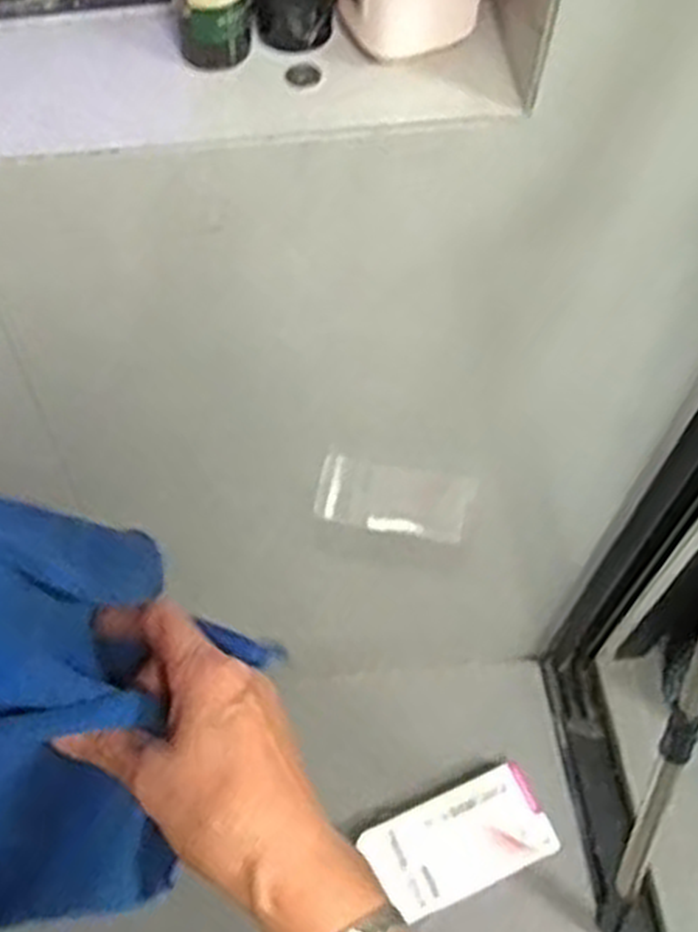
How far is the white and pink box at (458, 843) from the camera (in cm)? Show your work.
Endpoints: (378, 883), (537, 804)
Physical size ≈ 19.9 cm
Size in pixels = √((537 - 378)² + (883 - 804)²) = 178 px
Focal length ≈ 1030 px
Depth = focal length × physical size / size in pixels = 1030 × 19.9 / 178 = 115.2 cm
